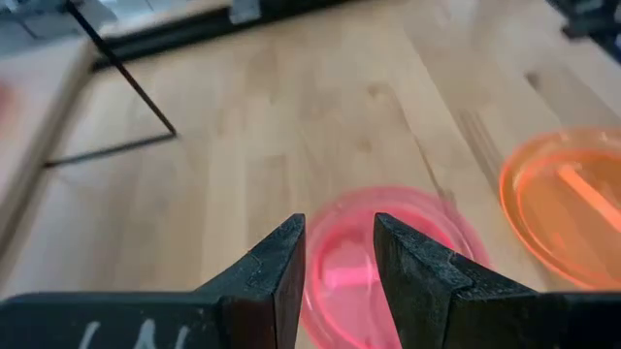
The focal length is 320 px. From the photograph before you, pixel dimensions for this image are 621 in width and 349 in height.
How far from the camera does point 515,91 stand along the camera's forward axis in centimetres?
34.3

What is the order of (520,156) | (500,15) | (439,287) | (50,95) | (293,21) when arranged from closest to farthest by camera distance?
(439,287) → (50,95) → (520,156) → (500,15) → (293,21)

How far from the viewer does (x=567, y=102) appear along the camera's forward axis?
0.320m

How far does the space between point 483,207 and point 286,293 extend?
0.259 metres

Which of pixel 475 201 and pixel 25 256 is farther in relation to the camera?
pixel 25 256

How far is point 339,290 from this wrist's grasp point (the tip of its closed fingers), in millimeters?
170

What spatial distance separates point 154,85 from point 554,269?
1.796 feet

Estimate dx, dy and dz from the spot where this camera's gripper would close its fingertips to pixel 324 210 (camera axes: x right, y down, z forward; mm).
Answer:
(1, 13, 198)

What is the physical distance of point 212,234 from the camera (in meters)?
0.318

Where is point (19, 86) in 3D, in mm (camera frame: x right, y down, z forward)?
(-249, -77, 264)

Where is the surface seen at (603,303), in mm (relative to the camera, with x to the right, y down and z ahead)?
(32, 14, 34)

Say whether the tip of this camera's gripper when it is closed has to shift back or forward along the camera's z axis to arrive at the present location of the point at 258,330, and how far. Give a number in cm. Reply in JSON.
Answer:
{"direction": "back", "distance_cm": 6.0}

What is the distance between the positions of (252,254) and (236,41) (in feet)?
1.690

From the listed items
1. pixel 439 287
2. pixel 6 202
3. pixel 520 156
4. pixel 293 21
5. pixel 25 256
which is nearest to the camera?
pixel 439 287

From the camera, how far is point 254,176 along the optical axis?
1.145 ft

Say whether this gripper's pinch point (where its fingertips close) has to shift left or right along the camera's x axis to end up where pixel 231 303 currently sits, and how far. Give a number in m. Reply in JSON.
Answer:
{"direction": "left", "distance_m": 0.020}

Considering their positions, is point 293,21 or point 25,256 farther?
point 293,21

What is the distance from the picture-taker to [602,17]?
1.212ft

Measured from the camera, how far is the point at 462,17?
0.434m

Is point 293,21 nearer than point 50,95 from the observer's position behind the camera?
No

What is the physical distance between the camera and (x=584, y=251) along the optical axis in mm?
240

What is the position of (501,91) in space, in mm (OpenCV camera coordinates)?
(209, -96, 347)

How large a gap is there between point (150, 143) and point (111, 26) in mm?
392

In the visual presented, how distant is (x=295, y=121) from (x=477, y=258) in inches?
9.58

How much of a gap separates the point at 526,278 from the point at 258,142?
293 mm

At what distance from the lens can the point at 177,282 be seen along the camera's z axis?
0.972ft

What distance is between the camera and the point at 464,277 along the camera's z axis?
0.062 m
